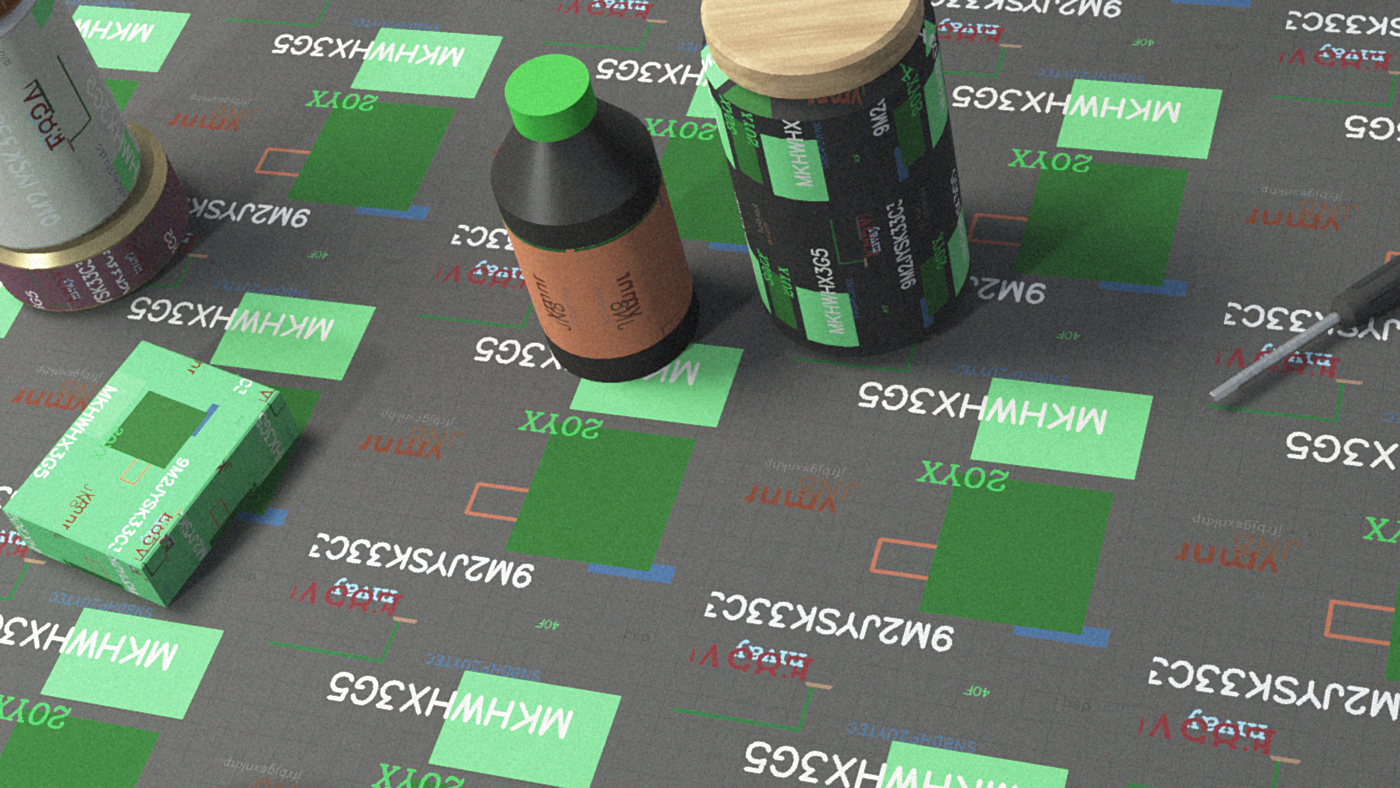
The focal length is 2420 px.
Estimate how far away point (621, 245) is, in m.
0.87
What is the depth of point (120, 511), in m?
0.89
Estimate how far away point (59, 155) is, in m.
0.94
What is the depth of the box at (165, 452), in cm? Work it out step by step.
Physical size ≈ 9.3 cm
Edges: (76, 568), (227, 372)
Size in the image = √((227 - 76)² + (568 - 372)²) = 247 px
Depth = focal length · physical size / size in the image = 2420 · 9.3 / 247 = 91.1 cm
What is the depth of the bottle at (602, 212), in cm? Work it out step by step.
Physical size ≈ 5.9 cm
Edges: (511, 243), (666, 192)
Size in the image = √((666 - 511)² + (243 - 192)²) = 163 px
Depth = focal length · physical size / size in the image = 2420 · 5.9 / 163 = 87.6 cm
